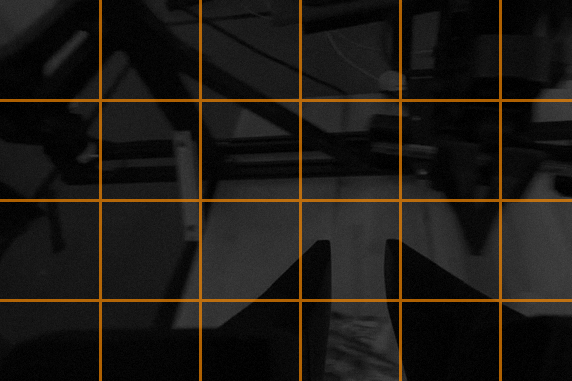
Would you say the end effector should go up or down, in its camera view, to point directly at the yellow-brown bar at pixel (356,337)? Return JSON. {"estimate": "down"}
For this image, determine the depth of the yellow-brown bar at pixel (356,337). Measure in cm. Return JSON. {"estimate_cm": 37.2}
